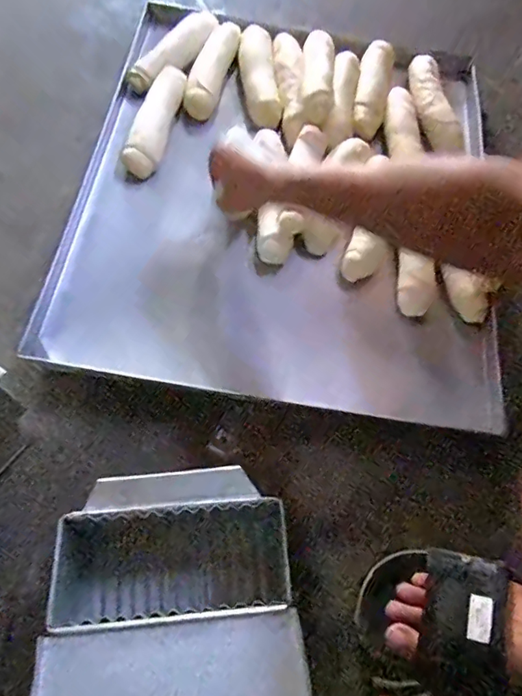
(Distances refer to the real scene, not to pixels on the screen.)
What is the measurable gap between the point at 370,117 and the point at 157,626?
0.713m

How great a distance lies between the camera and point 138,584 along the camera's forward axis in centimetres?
48.0

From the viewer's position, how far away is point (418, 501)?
52.5cm

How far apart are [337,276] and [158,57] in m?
0.435

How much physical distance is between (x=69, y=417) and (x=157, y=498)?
0.515 ft

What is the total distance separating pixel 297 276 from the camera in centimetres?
65.2

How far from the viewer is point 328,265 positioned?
650 millimetres

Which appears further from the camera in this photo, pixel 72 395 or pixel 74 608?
pixel 72 395

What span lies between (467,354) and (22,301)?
58.4 centimetres

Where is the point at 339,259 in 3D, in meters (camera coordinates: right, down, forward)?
(0.102, -0.115, 0.649)

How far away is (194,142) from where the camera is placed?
29.11 inches

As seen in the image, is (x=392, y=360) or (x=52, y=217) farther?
(x=52, y=217)

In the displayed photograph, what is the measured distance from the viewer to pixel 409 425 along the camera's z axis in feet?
1.806

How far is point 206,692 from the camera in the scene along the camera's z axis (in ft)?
1.263

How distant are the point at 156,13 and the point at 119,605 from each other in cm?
87.1

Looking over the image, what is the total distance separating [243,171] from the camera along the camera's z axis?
0.540m

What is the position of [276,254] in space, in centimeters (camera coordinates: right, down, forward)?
(2.1, -12.2, 64.6)

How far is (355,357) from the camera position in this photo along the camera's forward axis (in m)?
0.648

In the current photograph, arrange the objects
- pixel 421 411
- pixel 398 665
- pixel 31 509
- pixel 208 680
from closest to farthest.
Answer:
1. pixel 208 680
2. pixel 398 665
3. pixel 31 509
4. pixel 421 411

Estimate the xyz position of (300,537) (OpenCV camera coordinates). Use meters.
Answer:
(0.041, 0.196, 0.514)

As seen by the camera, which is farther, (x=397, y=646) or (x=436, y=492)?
(x=436, y=492)

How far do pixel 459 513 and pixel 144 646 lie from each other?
32.8cm

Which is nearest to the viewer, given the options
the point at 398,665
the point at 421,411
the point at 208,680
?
the point at 208,680
